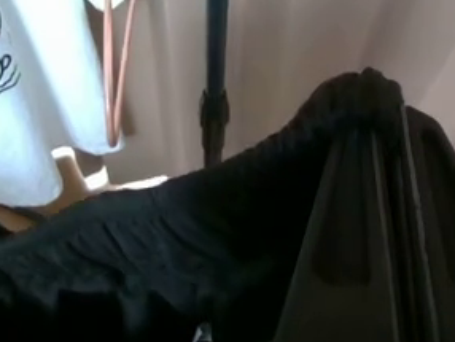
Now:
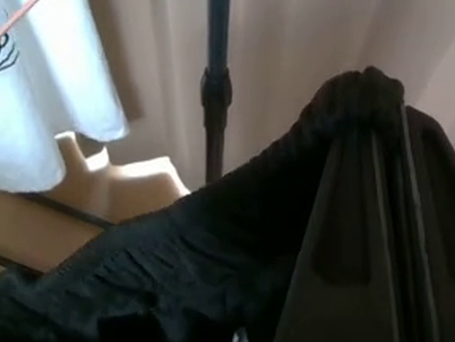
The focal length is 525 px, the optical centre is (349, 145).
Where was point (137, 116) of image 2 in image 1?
[134, 133]
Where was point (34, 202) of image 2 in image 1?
[31, 219]
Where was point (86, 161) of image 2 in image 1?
[85, 180]
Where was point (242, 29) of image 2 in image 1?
[240, 48]
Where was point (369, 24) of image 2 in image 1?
[365, 42]
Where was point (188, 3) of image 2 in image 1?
[187, 23]
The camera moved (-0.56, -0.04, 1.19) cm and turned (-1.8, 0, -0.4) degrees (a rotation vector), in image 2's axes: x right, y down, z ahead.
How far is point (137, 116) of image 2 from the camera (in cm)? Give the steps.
In image 1: (134, 133)
Lens distortion: small
With the camera's turn undone = (134, 133) rotated by (1.8, 0, 0.4) degrees = (134, 115)
Shift in x = 134 - 137 = -3 px, too small to triangulate
Depth ≈ 118.5 cm
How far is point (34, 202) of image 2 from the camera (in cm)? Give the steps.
In image 1: (31, 219)
Lens distortion: small
With the camera's turn undone = (31, 219) rotated by (1.8, 0, 0.4) degrees = (32, 200)
Shift in x = 32 - 34 = -2 px, too small to triangulate
Depth ≈ 128.3 cm
